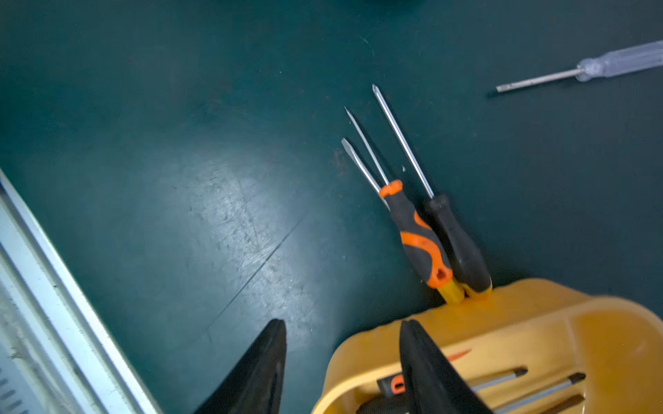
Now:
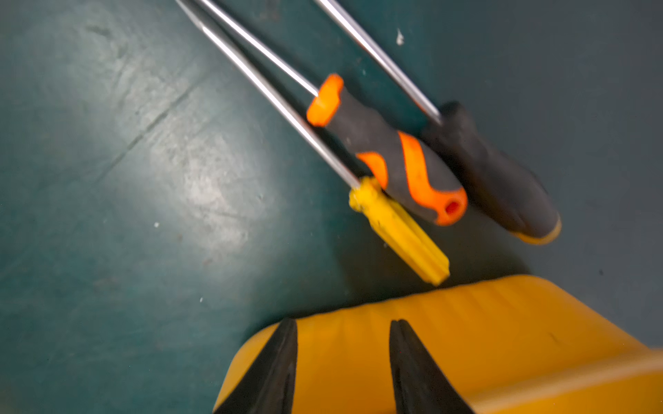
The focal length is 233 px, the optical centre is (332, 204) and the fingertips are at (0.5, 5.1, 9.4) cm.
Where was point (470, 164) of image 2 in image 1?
[448, 233]
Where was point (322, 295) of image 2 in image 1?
[380, 315]
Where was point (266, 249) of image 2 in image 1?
[346, 290]
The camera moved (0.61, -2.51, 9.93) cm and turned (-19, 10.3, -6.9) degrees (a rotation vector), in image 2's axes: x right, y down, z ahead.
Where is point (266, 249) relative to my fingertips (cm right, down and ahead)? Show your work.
Match in image 1: (346, 290)
Lens distortion: small, but non-square pixels can throw off triangulation
Estimated depth ≈ 13.3 cm
Right of the camera ≈ -3.8 cm
Down from the camera ≈ 2.4 cm
Offset = (right, down, depth) - fingertips = (-3.8, 2.4, 13.3) - (0.5, 5.1, 9.4) = (-4.3, -2.7, 3.9) cm
Would closing now pinch that exact spot? no
